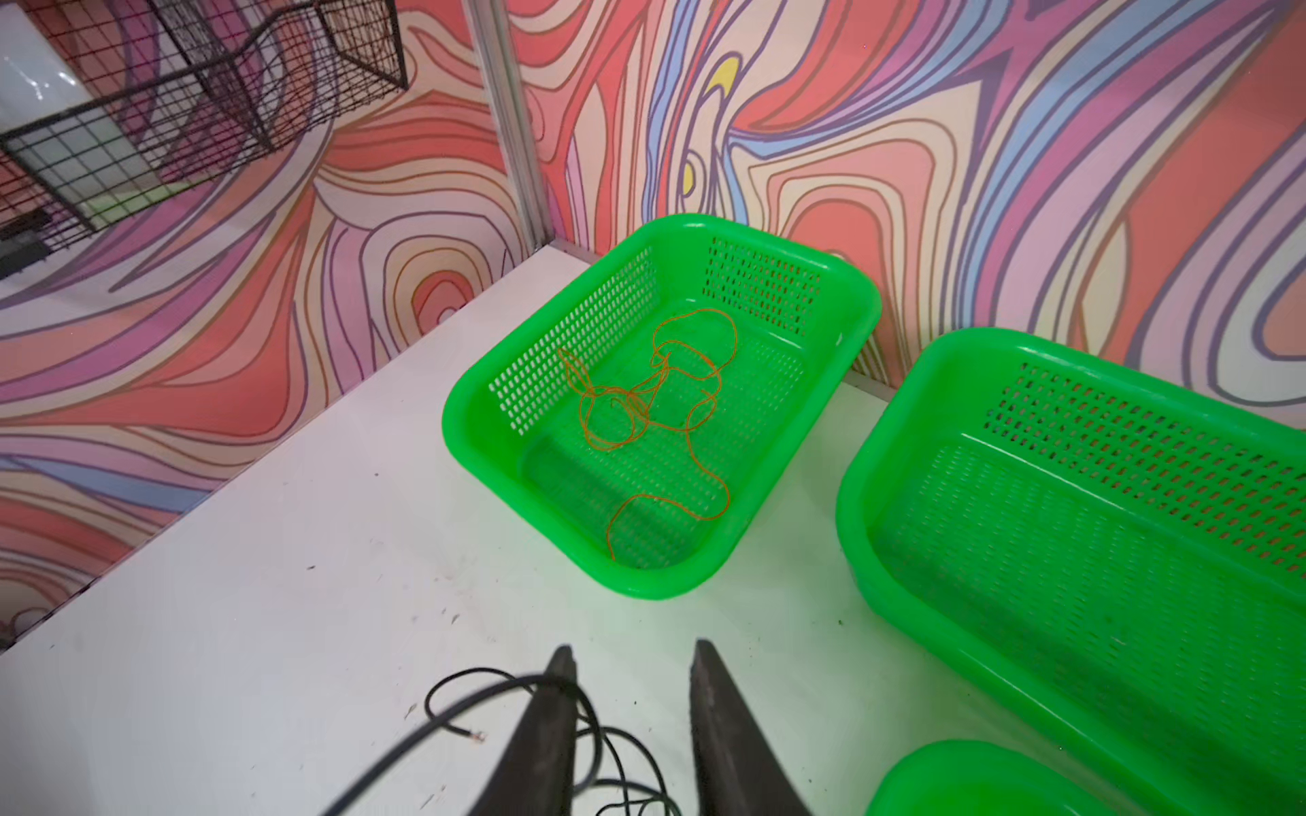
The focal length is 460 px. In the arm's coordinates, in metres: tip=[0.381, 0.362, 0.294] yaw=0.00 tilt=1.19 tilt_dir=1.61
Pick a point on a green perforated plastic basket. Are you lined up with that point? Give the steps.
Green perforated plastic basket: pixel (657, 583)
Going straight down, the gripper lands at: (661, 779)
Offset right in the image ≈ 0.005 m
Offset up in the image ≈ 0.085 m
Image right, in the arm's axes = (cos(yaw), sin(yaw)) = (cos(0.00), sin(0.00)) = (1.000, 0.000)
Image up, in the arm's axes = (-sin(yaw), cos(yaw)) = (0.000, 1.000)
Move = offset right × image right + offset up × image up = 0.005 × (1.000, 0.000) + 0.085 × (0.000, 1.000) = (0.005, 0.085) m
New position = tip + move = (0.381, 0.362) + (0.005, 0.085) = (0.386, 0.447) m
Length of the move = √(0.005² + 0.085²) = 0.085 m
Lined up (within 0.02 m)? 0.085 ≥ 0.02, so no
